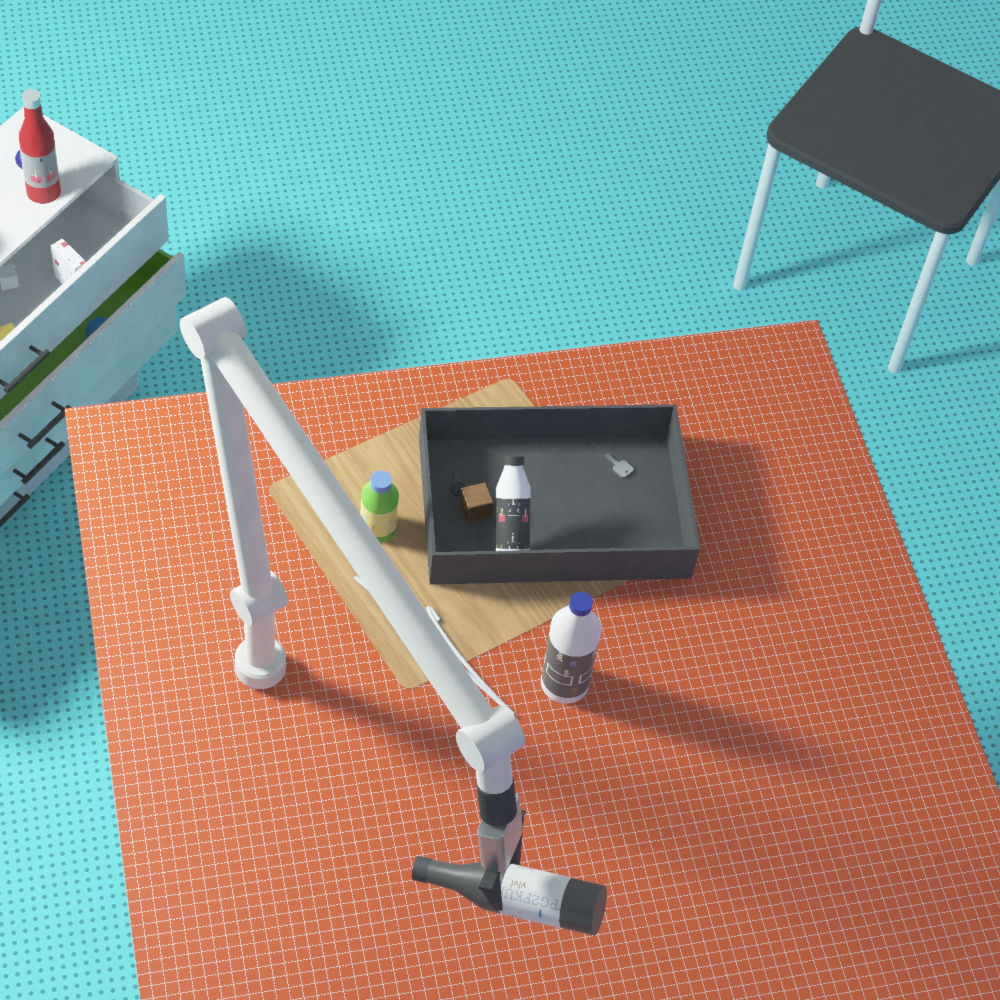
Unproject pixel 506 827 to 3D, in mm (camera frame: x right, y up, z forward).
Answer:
(7, -373, 2469)

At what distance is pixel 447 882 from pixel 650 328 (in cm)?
220.5

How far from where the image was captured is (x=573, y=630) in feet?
9.386

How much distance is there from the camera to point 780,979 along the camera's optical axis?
109.36 inches

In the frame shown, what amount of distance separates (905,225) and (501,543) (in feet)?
6.831

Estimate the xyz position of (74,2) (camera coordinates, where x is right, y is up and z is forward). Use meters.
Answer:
(-0.989, 1.156, 5.031)

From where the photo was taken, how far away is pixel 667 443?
10.702 ft

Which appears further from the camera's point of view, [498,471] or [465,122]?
[465,122]

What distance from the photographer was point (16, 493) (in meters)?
4.131

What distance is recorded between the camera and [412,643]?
2407 millimetres

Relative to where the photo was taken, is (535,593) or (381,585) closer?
(381,585)

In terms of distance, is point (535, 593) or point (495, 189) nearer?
point (535, 593)

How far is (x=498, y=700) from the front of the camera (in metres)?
2.976

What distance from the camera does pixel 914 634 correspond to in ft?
10.178

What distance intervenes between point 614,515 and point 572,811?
490 mm

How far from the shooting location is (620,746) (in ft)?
9.703

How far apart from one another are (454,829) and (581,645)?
0.296m
